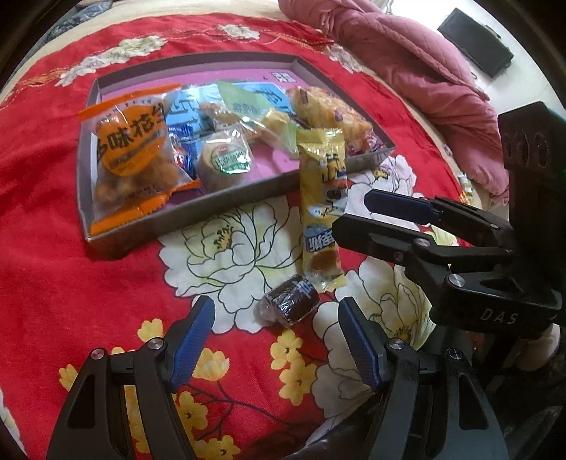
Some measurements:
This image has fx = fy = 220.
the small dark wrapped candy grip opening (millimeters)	25
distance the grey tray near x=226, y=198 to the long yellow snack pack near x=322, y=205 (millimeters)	61
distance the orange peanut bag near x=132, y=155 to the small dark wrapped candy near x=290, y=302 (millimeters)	121
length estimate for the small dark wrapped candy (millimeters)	38
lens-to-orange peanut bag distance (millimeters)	88
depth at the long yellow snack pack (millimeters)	140
